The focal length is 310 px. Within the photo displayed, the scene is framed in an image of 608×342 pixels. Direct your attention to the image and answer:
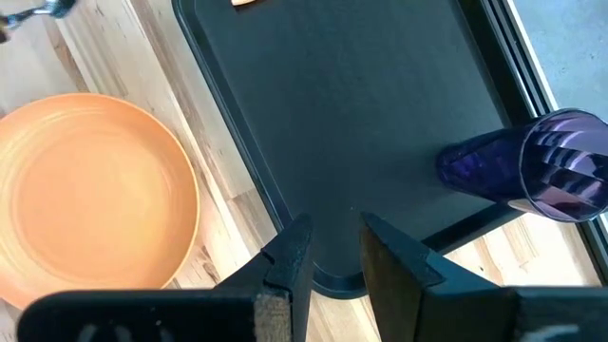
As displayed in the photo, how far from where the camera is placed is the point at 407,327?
0.07 m

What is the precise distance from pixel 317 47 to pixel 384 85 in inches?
3.83

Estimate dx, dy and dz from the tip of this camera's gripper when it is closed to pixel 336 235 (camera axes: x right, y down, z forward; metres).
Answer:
(0.024, 0.062, 0.281)

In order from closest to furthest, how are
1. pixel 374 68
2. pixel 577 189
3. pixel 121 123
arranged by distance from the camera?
1. pixel 577 189
2. pixel 121 123
3. pixel 374 68

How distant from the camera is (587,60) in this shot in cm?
137.0

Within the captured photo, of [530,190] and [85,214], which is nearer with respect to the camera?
[530,190]

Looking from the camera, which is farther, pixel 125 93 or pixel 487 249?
pixel 487 249

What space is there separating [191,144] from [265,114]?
0.10 m

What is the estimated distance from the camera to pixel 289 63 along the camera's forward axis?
1.258 ft

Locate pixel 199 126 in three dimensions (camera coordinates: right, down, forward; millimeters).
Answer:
(-136, -55, 376)

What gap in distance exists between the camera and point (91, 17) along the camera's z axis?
0.36 m

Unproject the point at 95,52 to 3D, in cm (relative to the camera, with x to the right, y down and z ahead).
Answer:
(-25.7, -14.3, 36.5)

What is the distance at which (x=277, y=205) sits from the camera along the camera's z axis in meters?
0.38

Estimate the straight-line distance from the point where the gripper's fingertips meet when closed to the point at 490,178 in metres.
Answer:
0.23

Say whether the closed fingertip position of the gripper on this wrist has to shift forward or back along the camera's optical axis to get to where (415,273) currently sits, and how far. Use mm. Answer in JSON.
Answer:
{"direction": "back", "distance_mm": 45}

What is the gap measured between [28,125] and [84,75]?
82 millimetres

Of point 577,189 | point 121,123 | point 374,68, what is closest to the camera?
point 577,189

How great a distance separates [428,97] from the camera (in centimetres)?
39.9

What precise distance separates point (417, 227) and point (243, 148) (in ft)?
0.79

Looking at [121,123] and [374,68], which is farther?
[374,68]

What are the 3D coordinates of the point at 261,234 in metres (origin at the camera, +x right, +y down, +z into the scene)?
(-0.060, 0.078, 0.384)

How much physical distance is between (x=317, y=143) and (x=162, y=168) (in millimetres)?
189

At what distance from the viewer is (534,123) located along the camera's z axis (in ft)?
0.80

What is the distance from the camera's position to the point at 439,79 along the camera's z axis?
0.40m

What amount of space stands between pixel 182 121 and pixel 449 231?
14.37 inches

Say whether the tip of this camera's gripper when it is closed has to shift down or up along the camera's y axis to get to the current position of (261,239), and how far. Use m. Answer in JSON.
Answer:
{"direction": "down", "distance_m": 0.067}

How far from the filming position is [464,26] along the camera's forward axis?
1.320 feet
